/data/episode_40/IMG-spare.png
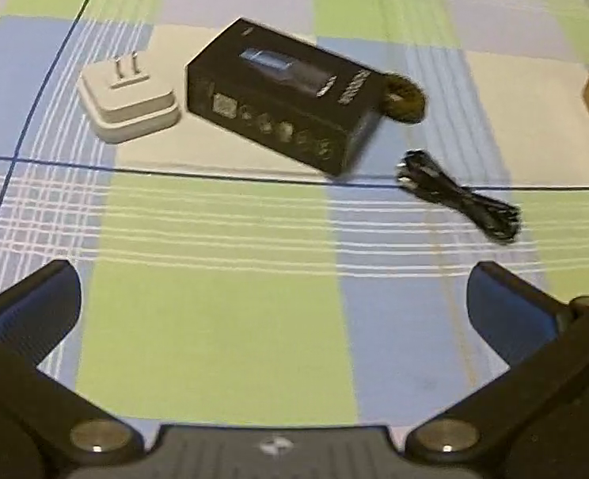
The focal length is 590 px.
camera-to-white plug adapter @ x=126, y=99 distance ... 39 centimeters.
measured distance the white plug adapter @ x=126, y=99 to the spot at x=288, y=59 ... 12 centimeters.
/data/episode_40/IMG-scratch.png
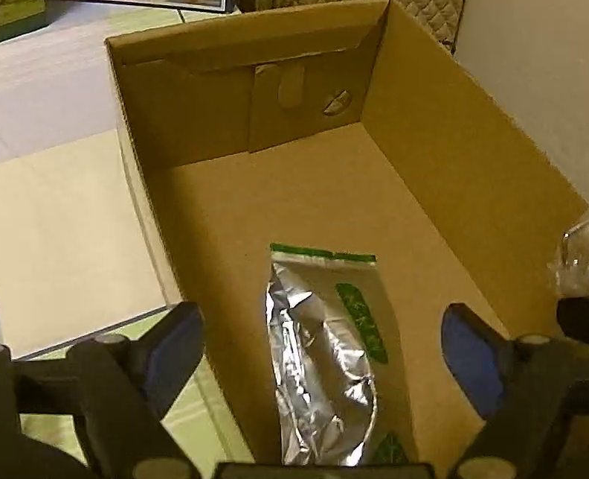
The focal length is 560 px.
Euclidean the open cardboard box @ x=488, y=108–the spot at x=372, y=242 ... 13 centimeters.
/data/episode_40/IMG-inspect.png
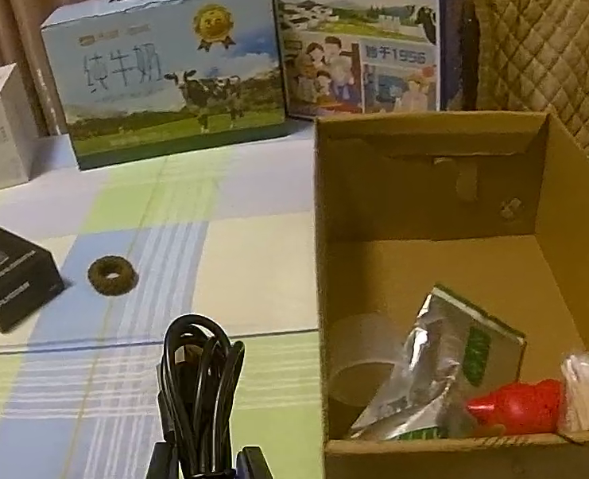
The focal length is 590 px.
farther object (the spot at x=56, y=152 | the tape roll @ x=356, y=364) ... The spot at x=56, y=152.
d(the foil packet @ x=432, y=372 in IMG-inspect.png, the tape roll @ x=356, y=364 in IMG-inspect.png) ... 5 centimeters.
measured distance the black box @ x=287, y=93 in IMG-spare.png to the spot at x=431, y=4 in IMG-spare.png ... 28 centimeters.
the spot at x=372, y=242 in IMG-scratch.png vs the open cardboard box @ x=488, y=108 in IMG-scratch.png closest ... The open cardboard box @ x=488, y=108 in IMG-scratch.png.
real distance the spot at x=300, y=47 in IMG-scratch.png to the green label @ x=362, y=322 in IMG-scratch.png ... 19 centimeters.
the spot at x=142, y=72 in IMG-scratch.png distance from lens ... 34 centimeters.
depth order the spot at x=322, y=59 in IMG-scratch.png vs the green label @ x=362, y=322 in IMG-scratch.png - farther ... The spot at x=322, y=59 in IMG-scratch.png.
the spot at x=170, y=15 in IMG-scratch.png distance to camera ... 55 centimeters.
